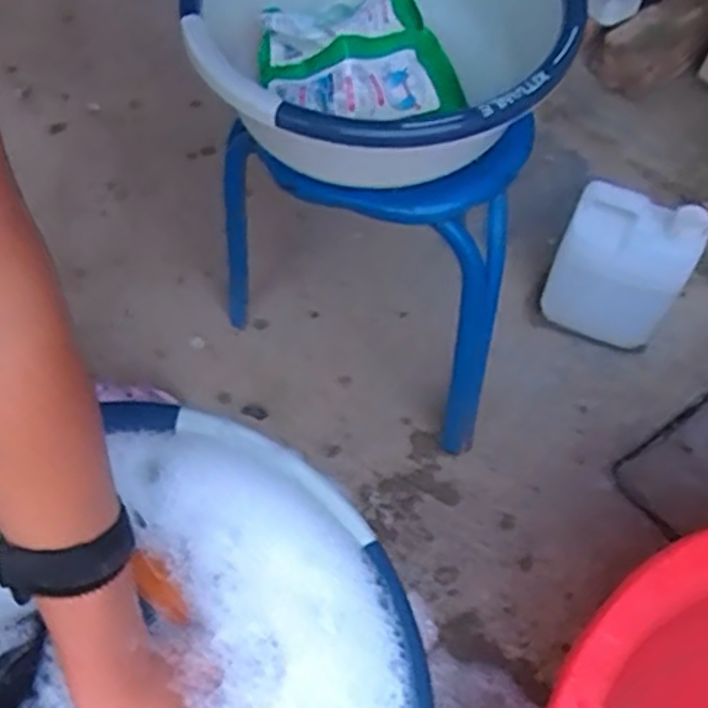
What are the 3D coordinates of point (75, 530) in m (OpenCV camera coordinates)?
(-0.118, 0.075, 0.337)

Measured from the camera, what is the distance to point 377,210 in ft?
2.565

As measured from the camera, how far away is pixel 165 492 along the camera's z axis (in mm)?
478

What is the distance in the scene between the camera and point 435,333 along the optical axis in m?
1.153

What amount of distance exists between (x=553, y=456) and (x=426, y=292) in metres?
0.283

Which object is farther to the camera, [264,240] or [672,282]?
[264,240]

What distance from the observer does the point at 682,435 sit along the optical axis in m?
1.150

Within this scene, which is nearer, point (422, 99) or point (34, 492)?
point (34, 492)

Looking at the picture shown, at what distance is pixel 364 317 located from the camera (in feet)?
3.929

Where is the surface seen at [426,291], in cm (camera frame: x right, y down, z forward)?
(10.2, -8.9, 118.3)

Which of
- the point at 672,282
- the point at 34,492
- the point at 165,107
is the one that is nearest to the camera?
the point at 34,492

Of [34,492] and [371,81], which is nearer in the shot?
[34,492]

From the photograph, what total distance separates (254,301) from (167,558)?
0.797 meters

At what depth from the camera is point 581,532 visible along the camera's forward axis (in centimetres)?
106.1

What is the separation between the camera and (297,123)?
65.1 cm

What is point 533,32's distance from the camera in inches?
30.68

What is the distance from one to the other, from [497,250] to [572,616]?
0.483m

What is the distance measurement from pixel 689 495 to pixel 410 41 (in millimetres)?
686

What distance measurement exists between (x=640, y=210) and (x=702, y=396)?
1.032 feet

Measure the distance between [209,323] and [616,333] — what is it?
1.871ft

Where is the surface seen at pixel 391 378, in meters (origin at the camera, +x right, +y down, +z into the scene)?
(0.051, 0.034, 1.139)

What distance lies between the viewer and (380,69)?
2.559ft

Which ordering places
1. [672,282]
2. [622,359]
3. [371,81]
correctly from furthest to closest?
1. [622,359]
2. [672,282]
3. [371,81]
